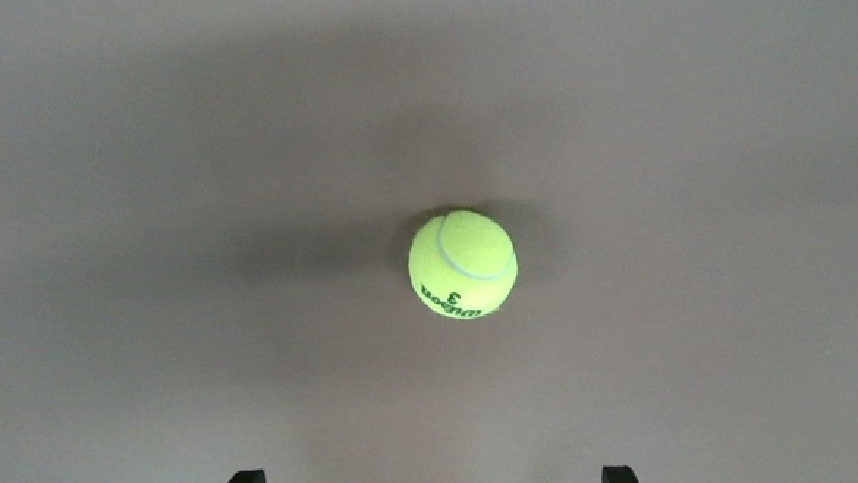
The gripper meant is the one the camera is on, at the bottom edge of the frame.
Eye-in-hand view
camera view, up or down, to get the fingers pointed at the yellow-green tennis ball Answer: up
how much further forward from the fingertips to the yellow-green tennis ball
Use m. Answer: 0.159
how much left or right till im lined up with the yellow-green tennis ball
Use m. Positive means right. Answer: 0.006
